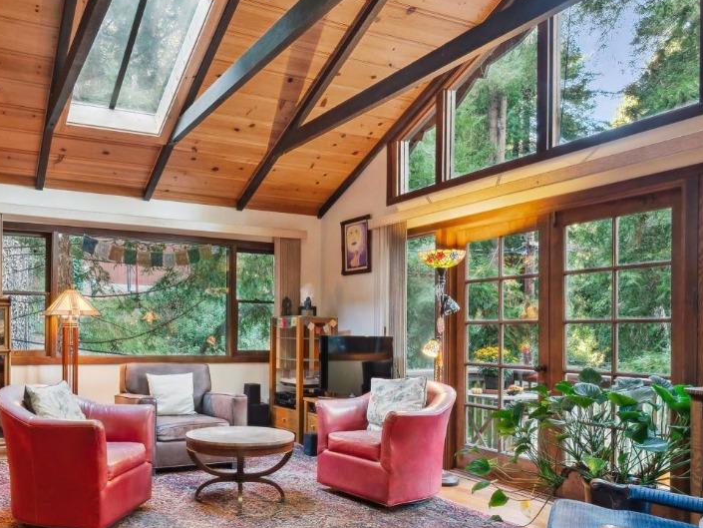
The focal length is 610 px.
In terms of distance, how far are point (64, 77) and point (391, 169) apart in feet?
10.2

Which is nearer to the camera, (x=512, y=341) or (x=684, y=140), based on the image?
(x=684, y=140)

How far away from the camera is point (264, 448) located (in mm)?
3717

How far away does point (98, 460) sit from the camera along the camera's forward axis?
3.00 metres

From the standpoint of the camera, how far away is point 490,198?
16.5 feet

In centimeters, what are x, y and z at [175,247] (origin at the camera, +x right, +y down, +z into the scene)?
(-191, -17, 630)

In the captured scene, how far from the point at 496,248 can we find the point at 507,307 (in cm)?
50

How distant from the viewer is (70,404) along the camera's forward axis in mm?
3539

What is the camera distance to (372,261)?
6.26m

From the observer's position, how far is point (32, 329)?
5.35m

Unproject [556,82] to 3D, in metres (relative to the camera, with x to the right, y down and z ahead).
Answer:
(1.39, -1.26, 4.86)

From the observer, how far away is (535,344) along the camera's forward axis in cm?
479

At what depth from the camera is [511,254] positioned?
16.6 feet

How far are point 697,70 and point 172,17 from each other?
3.58 metres

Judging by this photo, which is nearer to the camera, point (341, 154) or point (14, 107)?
point (14, 107)

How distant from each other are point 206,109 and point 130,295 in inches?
89.6

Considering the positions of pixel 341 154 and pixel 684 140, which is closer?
pixel 684 140

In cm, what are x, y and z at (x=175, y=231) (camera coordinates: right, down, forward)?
(-186, -33, 617)

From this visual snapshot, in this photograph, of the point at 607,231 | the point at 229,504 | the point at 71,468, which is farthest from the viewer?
the point at 607,231

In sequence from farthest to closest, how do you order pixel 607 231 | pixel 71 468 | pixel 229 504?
pixel 607 231 → pixel 229 504 → pixel 71 468

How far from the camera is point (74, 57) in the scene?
4.06m

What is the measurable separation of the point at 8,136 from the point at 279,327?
3173 mm

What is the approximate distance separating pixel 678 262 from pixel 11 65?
4727 millimetres
